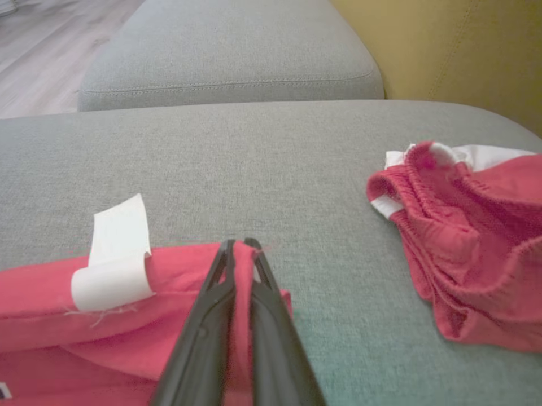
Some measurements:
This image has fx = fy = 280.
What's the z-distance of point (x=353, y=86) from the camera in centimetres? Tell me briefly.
48.9 centimetres from the camera.
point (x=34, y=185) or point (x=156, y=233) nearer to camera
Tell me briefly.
Should be point (x=156, y=233).
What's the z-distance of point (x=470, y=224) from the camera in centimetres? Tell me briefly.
Roughly 17.8 centimetres from the viewpoint.
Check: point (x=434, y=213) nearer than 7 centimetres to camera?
no
